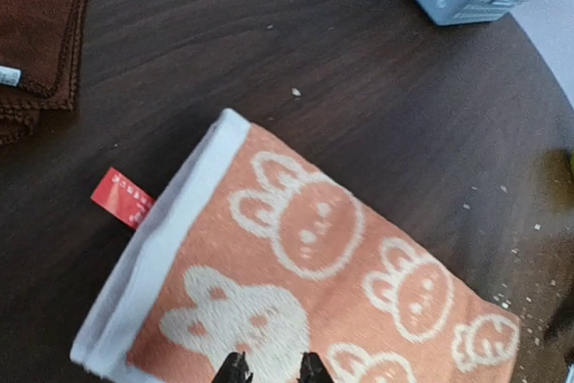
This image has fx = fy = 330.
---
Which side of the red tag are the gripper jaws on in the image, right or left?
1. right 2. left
1.
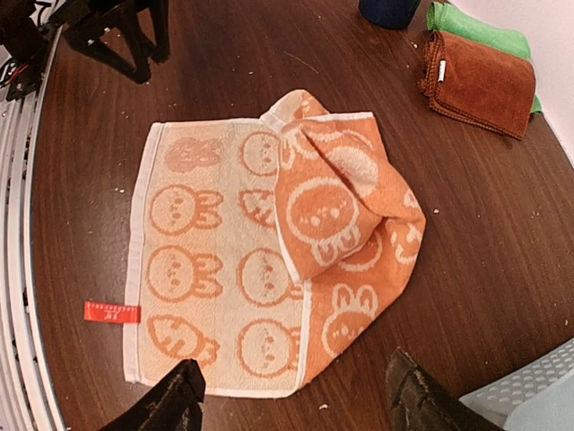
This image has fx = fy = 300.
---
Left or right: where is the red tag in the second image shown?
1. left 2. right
1.
